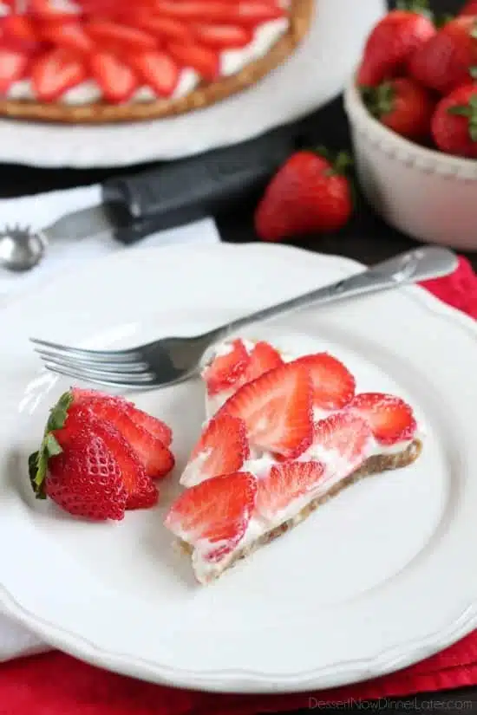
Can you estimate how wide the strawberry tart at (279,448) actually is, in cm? 8.6
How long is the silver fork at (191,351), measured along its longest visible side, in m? 0.173
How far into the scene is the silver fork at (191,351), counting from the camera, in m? 0.625
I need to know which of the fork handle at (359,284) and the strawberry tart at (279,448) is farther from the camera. fork handle
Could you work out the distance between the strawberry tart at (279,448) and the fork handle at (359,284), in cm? 11.8
